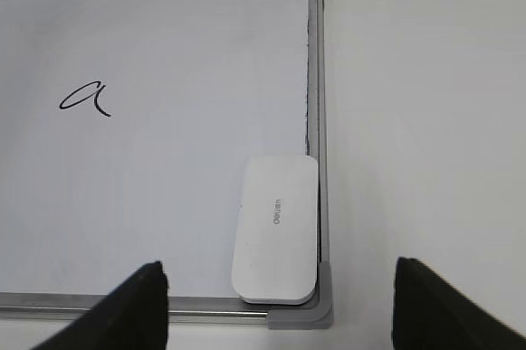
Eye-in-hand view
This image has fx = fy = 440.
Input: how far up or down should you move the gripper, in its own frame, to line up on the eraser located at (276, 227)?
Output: down: 0.08 m
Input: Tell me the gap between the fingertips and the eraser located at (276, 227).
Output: 0.21 m
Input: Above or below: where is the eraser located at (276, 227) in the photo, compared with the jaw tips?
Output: above
